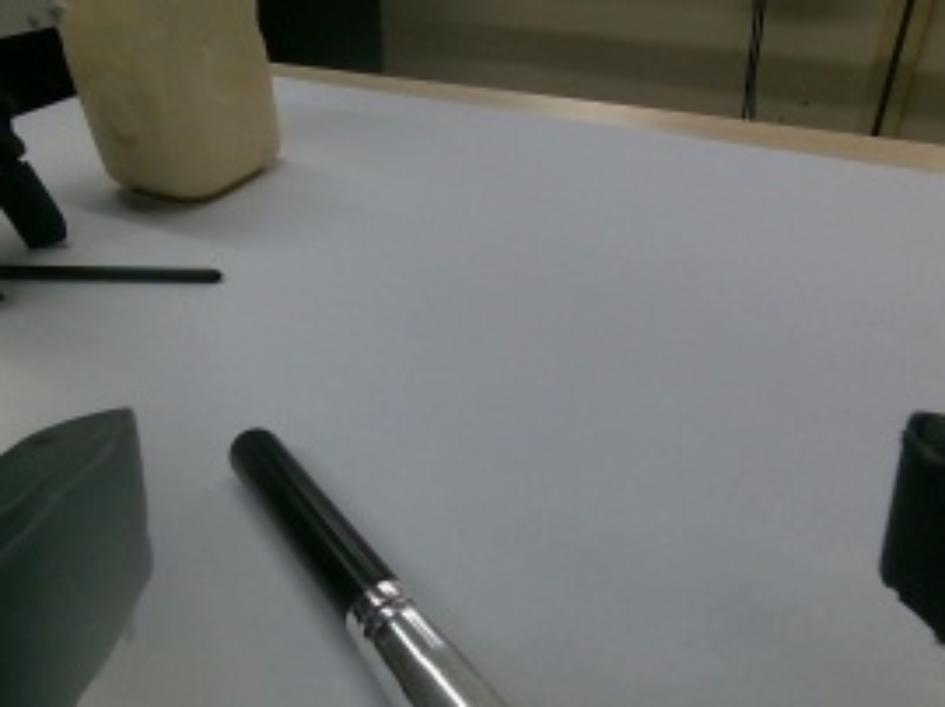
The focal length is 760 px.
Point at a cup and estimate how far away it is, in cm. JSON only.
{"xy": [159, 22], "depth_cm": 35.3}
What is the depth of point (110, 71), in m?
0.37
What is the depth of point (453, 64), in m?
1.70
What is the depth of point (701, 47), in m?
1.40
